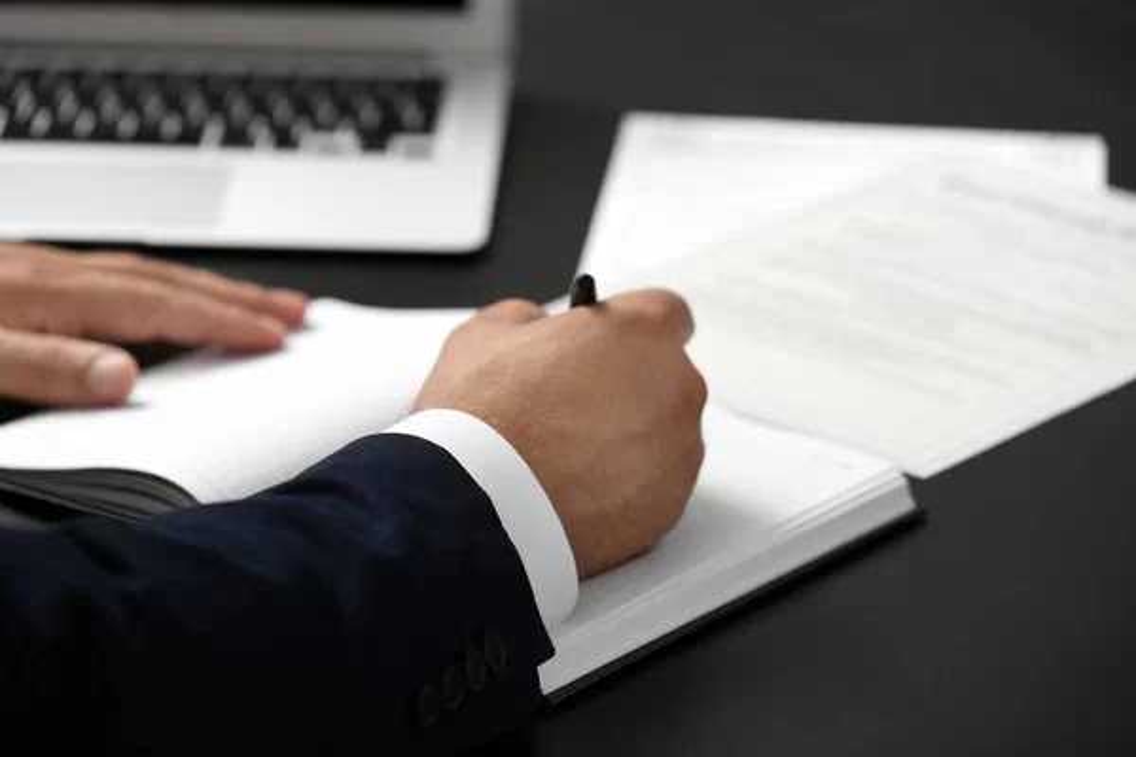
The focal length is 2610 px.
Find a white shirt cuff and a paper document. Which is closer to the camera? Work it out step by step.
White shirt cuff: at (510, 504), depth ≈ 79.1 cm
Paper document: at (775, 175), depth ≈ 114.7 cm
Depths: 79.1 < 114.7
Closer to the camera: white shirt cuff
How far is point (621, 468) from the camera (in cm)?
82.4
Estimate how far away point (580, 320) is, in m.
0.84
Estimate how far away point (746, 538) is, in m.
0.84
